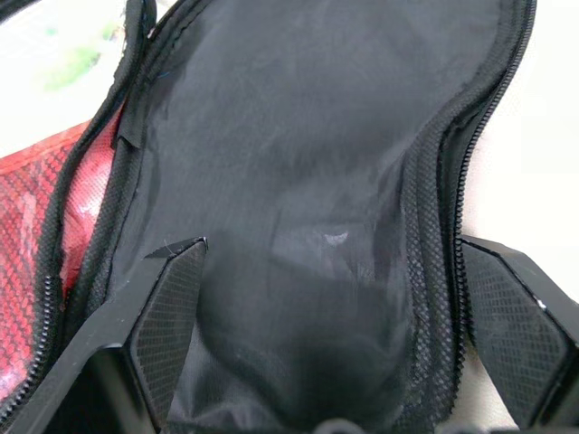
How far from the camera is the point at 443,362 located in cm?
8.0

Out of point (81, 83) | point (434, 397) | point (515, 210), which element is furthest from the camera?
point (81, 83)

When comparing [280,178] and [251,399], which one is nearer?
[251,399]

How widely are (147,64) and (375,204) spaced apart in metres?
0.120

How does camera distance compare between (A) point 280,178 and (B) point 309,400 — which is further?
(A) point 280,178

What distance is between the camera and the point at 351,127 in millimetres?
118

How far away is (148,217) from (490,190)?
0.367 ft

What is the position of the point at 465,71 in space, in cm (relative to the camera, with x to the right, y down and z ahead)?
(6.0, -4.9, 11.7)

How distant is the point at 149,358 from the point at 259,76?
11.5cm

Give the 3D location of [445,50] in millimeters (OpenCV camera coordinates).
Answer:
(57, -60, 125)

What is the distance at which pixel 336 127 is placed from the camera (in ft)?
0.394

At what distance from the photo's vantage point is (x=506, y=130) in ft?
0.383

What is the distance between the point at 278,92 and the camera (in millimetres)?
135

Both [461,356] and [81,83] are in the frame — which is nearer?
[461,356]

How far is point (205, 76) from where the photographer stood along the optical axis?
0.149 m

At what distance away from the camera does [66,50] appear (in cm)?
22.0

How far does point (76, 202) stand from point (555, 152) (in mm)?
168

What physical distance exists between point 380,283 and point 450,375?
26 mm

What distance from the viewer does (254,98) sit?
0.138m

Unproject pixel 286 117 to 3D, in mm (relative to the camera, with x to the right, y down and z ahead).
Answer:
(0, -36, 128)

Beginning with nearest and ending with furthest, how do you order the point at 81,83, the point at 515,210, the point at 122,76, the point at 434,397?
the point at 434,397, the point at 515,210, the point at 122,76, the point at 81,83

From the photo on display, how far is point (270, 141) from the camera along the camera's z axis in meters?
0.125
